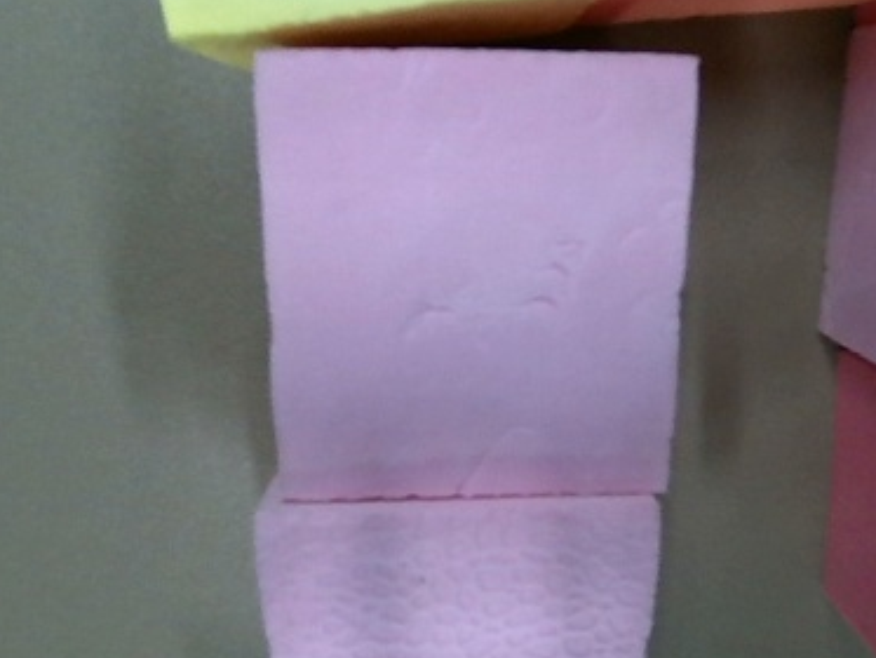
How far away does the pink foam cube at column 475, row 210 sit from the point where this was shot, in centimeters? It's 12.3 cm away.
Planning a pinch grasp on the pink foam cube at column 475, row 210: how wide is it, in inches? About 2.2 in, judging by the image.
